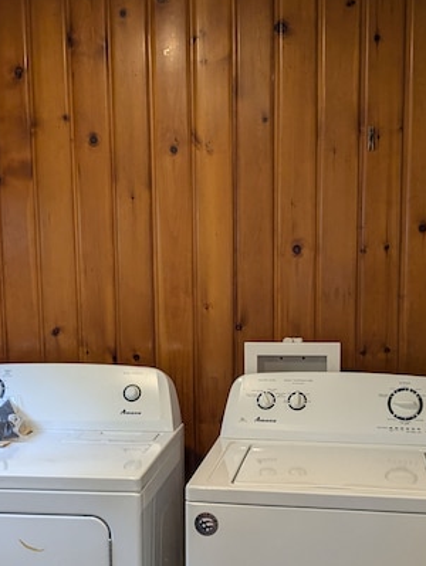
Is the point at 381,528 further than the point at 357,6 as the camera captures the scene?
No

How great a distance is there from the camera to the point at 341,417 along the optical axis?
8.90 feet

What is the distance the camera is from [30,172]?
3045 mm

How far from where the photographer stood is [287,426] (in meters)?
2.73

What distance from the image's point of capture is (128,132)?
3.00 meters

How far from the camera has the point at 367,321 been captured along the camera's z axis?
2921 millimetres

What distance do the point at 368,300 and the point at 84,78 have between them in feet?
3.58

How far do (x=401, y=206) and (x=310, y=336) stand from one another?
467 mm

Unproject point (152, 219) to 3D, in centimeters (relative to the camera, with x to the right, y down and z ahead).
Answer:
(-19, -19, 300)

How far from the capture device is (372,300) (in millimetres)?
2916

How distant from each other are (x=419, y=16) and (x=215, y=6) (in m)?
0.59

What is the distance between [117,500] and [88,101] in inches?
52.1

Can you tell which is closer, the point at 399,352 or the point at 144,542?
the point at 144,542

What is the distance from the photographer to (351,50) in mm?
2880

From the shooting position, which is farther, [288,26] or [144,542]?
[288,26]

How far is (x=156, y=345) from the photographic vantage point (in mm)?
3022

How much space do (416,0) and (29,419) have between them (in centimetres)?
165

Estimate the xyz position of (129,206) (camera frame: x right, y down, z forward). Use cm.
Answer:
(-26, -23, 301)

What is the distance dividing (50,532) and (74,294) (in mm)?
974

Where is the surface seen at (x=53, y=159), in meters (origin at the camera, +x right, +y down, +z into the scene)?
(-0.49, -0.38, 3.04)

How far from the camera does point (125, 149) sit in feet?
9.84
